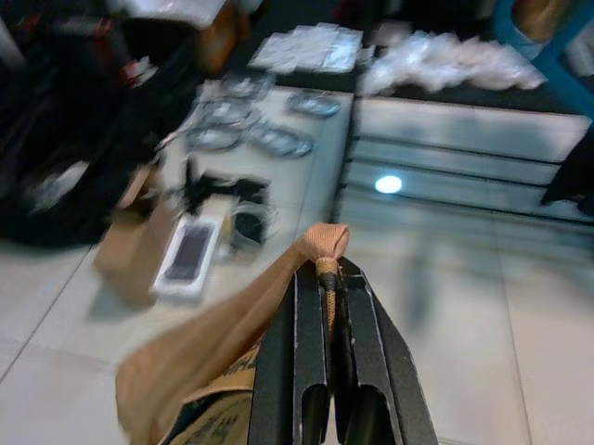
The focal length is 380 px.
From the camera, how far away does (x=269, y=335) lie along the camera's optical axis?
0.08 metres

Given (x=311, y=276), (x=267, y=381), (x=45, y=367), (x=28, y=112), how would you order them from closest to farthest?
1. (x=267, y=381)
2. (x=311, y=276)
3. (x=45, y=367)
4. (x=28, y=112)

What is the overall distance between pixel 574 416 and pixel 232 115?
1.22 m

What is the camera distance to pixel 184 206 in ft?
3.29

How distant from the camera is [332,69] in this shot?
1.42 meters

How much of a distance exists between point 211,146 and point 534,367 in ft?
3.41

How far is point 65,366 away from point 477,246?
101.6cm

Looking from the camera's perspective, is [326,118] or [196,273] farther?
[326,118]

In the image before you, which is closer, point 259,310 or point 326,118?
point 259,310

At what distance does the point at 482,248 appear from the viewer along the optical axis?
3.210 feet

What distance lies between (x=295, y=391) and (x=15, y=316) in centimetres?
102.7

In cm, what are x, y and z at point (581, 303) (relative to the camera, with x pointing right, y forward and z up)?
(68.2, 89.9, -19.9)

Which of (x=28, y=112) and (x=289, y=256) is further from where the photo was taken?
(x=28, y=112)

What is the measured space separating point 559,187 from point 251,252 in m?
0.74

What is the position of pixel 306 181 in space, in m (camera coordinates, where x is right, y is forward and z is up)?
(0.021, 1.116, 0.119)

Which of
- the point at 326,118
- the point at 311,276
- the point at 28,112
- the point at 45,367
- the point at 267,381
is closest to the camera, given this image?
the point at 267,381

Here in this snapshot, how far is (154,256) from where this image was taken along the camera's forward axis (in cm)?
86.1

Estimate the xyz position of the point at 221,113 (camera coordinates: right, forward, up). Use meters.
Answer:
(-0.268, 1.285, 0.370)

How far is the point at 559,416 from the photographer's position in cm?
76.8

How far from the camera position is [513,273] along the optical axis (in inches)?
36.99

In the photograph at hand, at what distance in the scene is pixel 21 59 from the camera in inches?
39.09

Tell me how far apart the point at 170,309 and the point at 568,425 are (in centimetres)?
88.3

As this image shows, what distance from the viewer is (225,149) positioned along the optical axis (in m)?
1.19
